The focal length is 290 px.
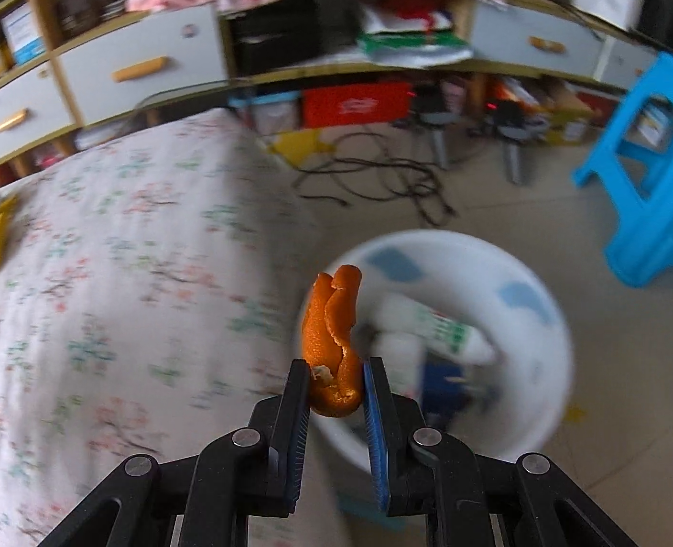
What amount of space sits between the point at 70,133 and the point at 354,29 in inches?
31.26

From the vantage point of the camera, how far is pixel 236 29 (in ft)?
1.76

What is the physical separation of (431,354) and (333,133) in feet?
2.15

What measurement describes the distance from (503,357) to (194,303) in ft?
0.85

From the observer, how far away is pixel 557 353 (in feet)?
0.64

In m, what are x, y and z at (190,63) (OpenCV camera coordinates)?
(-0.317, -0.458, 0.565)

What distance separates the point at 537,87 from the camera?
74.4 centimetres

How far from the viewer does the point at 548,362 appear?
0.654 ft

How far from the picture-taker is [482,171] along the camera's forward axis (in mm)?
696

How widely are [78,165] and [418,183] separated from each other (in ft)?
2.06

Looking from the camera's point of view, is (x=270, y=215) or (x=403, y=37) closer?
(x=270, y=215)

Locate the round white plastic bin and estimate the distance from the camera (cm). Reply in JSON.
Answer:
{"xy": [542, 329], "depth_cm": 21.4}

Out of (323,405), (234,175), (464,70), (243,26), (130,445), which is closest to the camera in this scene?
(323,405)

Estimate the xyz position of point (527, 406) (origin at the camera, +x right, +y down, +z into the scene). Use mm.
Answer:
(137, 96, 195)

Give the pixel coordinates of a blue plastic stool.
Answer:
(661, 181)

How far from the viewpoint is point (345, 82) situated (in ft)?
2.32

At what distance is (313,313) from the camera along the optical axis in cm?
12.4

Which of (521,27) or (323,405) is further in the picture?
(521,27)

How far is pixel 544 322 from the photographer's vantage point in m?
0.21
